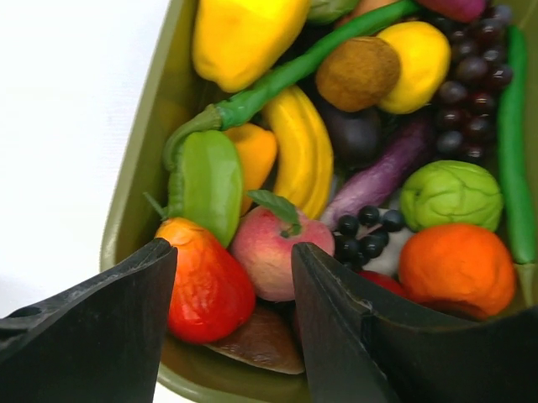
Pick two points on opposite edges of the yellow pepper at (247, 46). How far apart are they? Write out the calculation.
Physical size ≈ 6.5 cm
Endpoints: (192, 46), (289, 46)
Apparent size = 289 − 192 = 97 px
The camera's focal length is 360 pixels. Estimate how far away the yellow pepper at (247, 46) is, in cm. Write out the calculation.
Depth = focal length × physical size / apparent size = 360 × 6.5 / 97 = 24.1 cm
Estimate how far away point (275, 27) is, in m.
0.225
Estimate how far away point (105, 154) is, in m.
0.374
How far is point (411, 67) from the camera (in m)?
0.287
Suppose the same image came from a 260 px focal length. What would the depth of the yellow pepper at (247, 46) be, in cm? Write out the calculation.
Depth = focal length × physical size / apparent size = 260 × 6.5 / 97 = 17.4 cm
